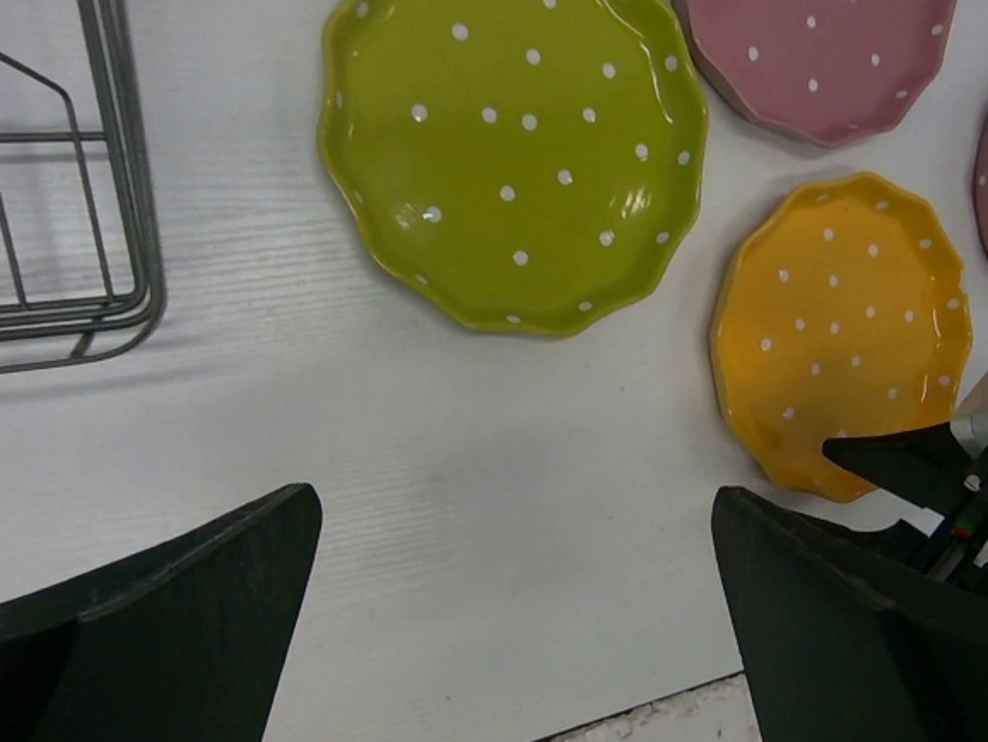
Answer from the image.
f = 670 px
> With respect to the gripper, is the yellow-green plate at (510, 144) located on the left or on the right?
Left
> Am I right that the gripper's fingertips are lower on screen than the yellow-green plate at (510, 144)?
Yes
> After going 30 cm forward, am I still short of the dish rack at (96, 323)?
No
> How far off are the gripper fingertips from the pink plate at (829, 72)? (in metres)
0.362 m
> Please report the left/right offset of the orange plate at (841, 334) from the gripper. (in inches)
7.4 in right
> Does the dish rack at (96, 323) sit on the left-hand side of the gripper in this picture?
Yes
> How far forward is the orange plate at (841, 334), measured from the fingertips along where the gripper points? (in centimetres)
21.9 cm
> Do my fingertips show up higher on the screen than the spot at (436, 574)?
Yes
